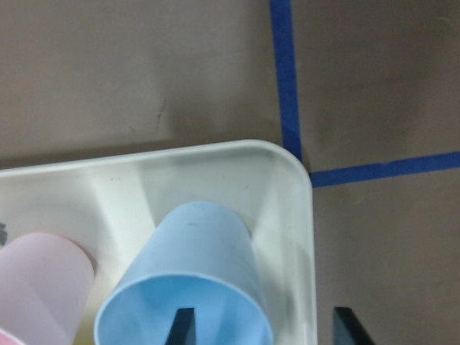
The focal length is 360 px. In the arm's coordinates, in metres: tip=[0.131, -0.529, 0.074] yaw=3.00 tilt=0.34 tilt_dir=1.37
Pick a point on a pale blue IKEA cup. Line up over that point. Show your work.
Pale blue IKEA cup: pixel (197, 262)
Going straight down, the gripper lands at: (266, 317)
Gap right in the picture ≈ -0.030 m
Gap up in the picture ≈ 0.027 m
Picture right, in the arm's axes = (cos(yaw), sin(yaw)) = (cos(3.00), sin(3.00)) = (-0.990, 0.141)
Picture up, in the arm's axes = (-sin(yaw), cos(yaw)) = (-0.141, -0.990)
Move = gap right × picture right + gap up × picture up = -0.030 × (-0.990, 0.141) + 0.027 × (-0.141, -0.990) = (0.026, -0.031) m
New position = tip + move = (0.131, -0.529) + (0.026, -0.031) = (0.157, -0.560) m
Distance to move = √(0.026² + (-0.031)²) = 0.040 m
Lined up before the move (within 0.02 m)? 0.040 ≥ 0.02, so no
